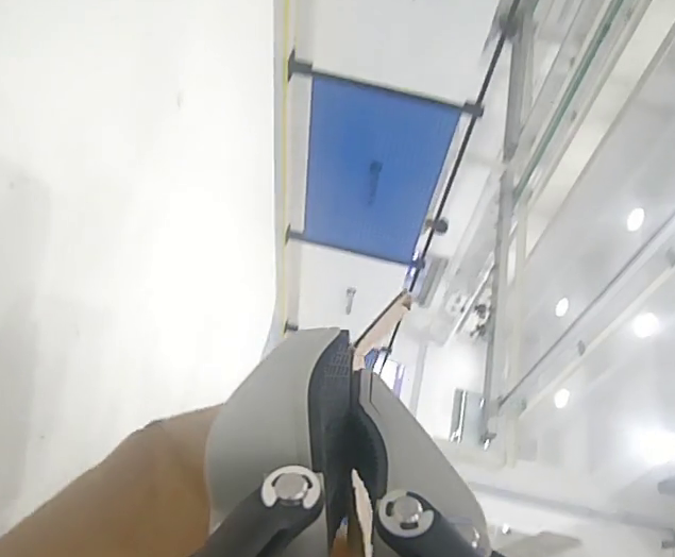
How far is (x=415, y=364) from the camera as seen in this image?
7353 millimetres

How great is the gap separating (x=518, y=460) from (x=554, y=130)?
400.0 cm

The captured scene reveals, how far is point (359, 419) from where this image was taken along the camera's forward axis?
0.11 m

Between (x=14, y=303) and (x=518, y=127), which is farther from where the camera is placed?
(x=518, y=127)

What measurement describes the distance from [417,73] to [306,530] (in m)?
3.21

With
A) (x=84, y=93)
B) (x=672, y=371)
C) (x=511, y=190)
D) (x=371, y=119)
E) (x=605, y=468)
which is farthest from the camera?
(x=511, y=190)

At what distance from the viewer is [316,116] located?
11.320 feet

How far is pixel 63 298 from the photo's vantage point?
0.710 ft

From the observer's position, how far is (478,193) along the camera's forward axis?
6.70 metres

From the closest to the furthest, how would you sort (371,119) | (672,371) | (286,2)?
(286,2), (371,119), (672,371)

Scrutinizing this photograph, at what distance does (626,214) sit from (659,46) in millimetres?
1556

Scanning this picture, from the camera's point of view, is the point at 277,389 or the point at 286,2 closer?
the point at 277,389

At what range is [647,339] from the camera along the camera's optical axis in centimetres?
516.9

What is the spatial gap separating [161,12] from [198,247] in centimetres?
15.7

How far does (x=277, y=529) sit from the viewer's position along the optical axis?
8.0cm

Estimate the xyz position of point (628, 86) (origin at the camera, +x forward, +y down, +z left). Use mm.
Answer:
(5474, -1965, -2991)

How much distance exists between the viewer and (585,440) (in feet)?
19.63

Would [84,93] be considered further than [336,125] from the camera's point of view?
No

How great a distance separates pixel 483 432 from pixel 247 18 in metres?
7.16

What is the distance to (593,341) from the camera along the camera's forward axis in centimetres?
558.4

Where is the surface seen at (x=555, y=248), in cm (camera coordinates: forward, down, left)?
(648.0, -38.4, -274.1)

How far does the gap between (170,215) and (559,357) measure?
642.4 centimetres

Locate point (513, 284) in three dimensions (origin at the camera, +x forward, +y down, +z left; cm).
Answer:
(685.8, 7.3, -236.6)
